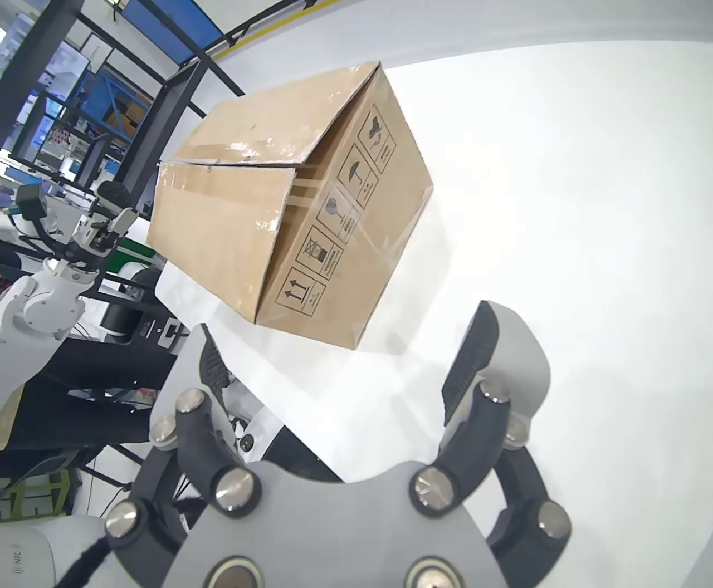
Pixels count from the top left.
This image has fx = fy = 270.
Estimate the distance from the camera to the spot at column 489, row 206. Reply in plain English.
Depth: 11.8 inches.
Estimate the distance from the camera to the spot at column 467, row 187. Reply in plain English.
Depth: 12.5 inches.
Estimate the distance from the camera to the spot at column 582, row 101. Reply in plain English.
Depth: 10.6 inches.
